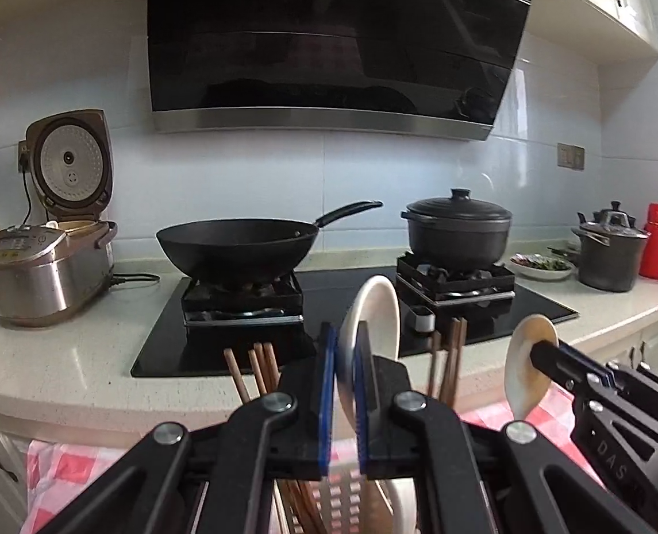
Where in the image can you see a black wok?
(237, 245)

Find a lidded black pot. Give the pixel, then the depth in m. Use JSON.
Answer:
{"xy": [457, 227], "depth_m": 0.644}

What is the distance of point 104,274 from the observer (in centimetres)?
68.8

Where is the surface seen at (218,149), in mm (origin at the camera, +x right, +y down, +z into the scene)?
(-293, -305, 861)

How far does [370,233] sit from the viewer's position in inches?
39.94

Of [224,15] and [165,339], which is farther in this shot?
[224,15]

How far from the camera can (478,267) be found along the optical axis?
0.69 m

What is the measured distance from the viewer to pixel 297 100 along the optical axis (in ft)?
2.50

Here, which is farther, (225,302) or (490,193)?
(490,193)

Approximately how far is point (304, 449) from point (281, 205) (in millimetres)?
897

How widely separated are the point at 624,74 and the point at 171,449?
1.71 m

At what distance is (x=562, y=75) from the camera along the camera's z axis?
40.05 inches

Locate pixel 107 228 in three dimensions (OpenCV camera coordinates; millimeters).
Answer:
(-514, -81, 705)

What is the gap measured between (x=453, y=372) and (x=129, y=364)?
44.4 cm

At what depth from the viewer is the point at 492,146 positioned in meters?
1.03

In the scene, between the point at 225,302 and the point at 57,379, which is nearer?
the point at 57,379

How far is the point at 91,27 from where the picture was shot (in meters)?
0.67

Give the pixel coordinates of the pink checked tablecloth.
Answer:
(58, 466)

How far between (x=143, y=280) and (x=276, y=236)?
377mm

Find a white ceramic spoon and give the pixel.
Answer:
[372,321]

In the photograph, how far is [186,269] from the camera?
585mm
